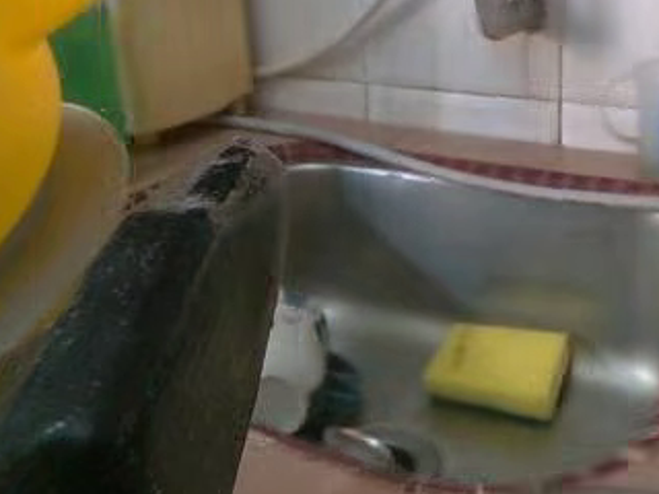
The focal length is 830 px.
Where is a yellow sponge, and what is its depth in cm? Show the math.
Position in the image: (501, 369)
Edges: (439, 351), (563, 379)
Span in pixels = sqrt((563 - 439)**2 + (379 - 351)**2) = 127 px
Real span ~ 9.4 cm
Depth = focal length * real span / span in pixels = 830 * 9.4 / 127 = 61.4 cm
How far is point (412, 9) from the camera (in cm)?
71.6
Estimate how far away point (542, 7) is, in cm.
65.1
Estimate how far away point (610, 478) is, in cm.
29.1
